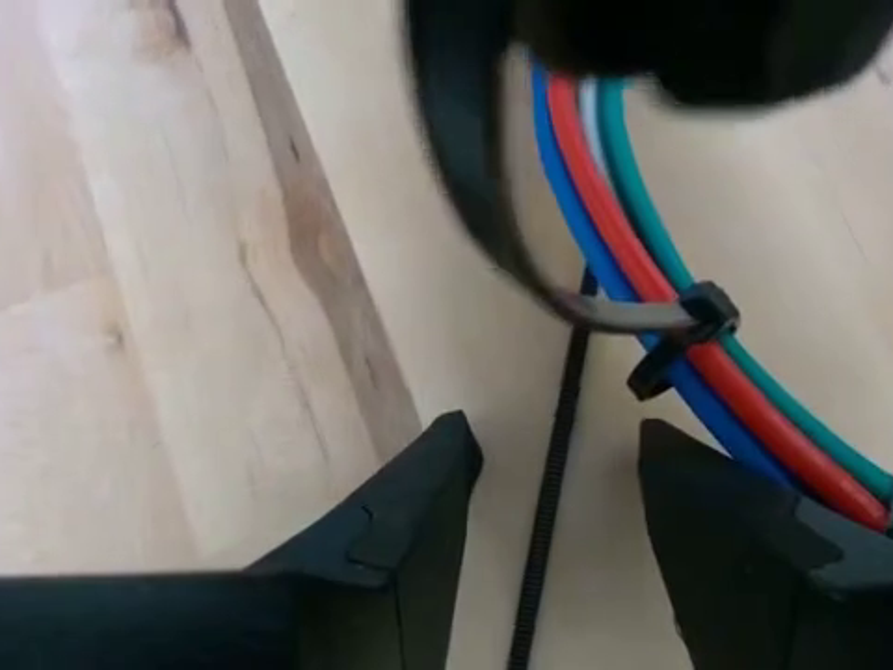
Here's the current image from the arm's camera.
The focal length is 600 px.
> to point at the thin black strip @ x=549, y=503 how must the gripper move in left right and up down
Give it in centimetres.
0.2 to the left, 0.7 down
> What's the z-distance of the thin black strip @ x=549, y=503 from the camera (centimetres)? Digits only.
10.5
